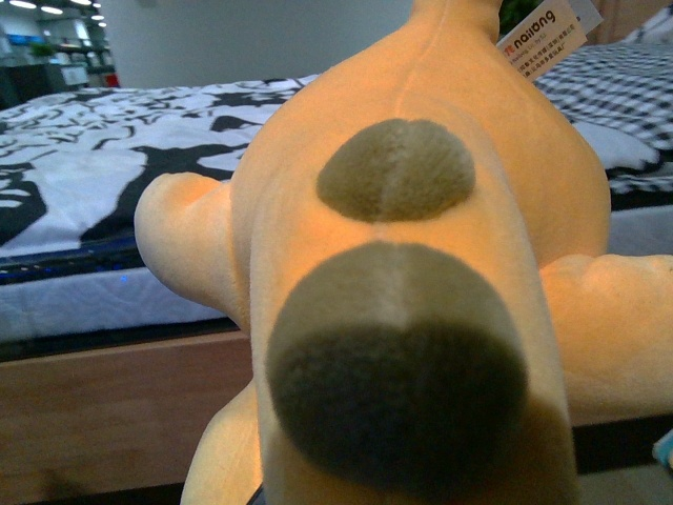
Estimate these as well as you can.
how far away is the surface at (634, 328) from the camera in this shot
0.093 m
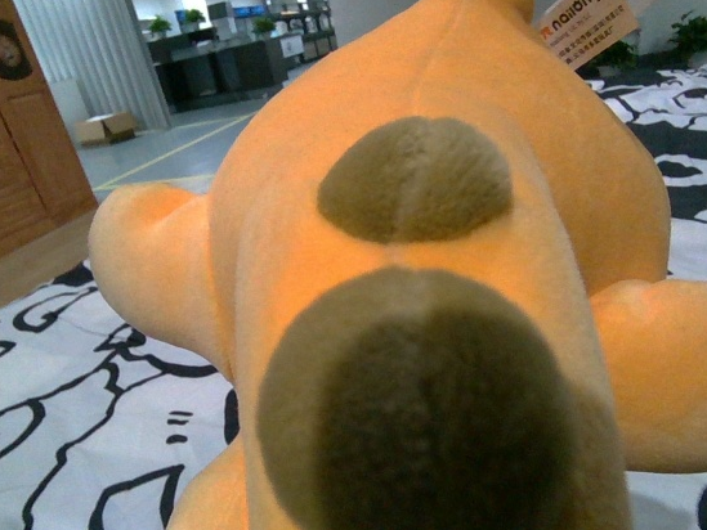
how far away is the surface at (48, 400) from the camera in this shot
0.436 m
